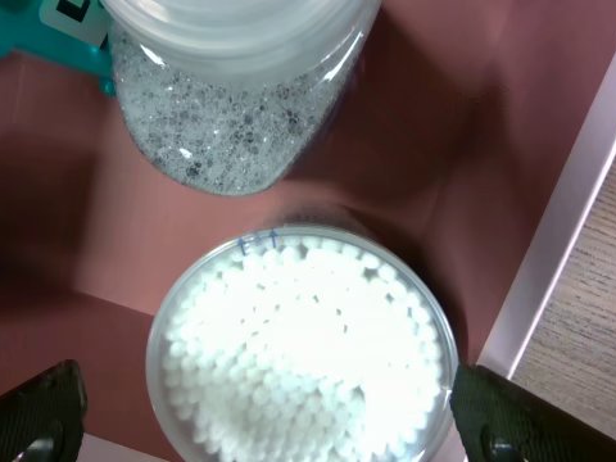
(1) Taking depth into account, what's the distance between the spot at pixel [580, 141] and the spot at pixel [499, 45]?
A: 0.146 metres
B: 0.094 metres
C: 0.061 metres
D: 0.227 metres
Solution: B
(2) Taking depth into account, what's the distance between the spot at pixel [542, 275] and the spot at pixel [103, 431]?
A: 0.239 metres
B: 0.125 metres
Solution: B
(3) Taking depth into account, what's the distance between the spot at pixel [32, 297] and the spot at pixel [597, 265]?
A: 0.244 metres
B: 0.131 metres
C: 0.453 metres
Solution: A
